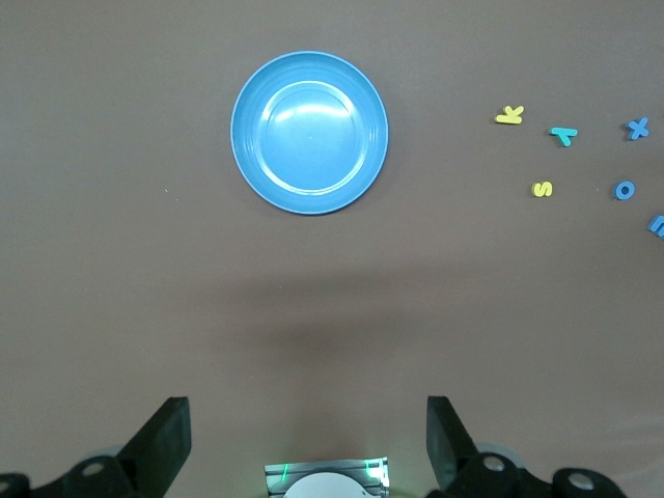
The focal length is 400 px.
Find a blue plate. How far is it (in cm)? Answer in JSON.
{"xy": [309, 118], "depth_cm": 51.3}
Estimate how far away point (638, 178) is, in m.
0.542
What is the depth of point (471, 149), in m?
0.530
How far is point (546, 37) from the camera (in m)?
0.504
